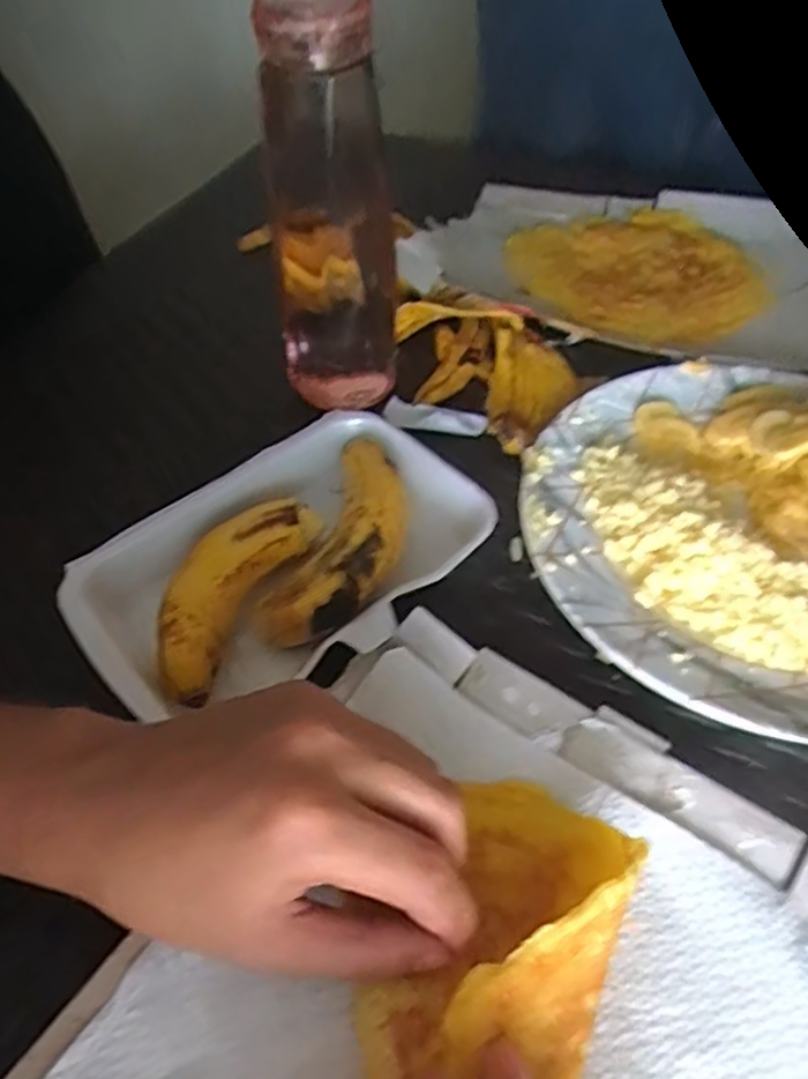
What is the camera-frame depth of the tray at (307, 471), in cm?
33.7
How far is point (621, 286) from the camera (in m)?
0.503
